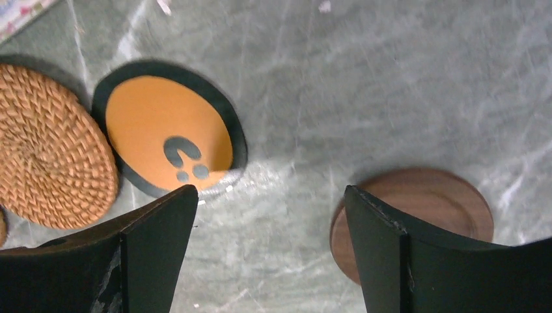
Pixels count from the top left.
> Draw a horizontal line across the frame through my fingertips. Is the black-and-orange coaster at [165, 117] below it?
no
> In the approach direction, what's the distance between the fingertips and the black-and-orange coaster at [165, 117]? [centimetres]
3.4 cm
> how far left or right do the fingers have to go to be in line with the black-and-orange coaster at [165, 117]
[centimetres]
left: 5.8 cm
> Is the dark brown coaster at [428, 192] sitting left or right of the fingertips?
right
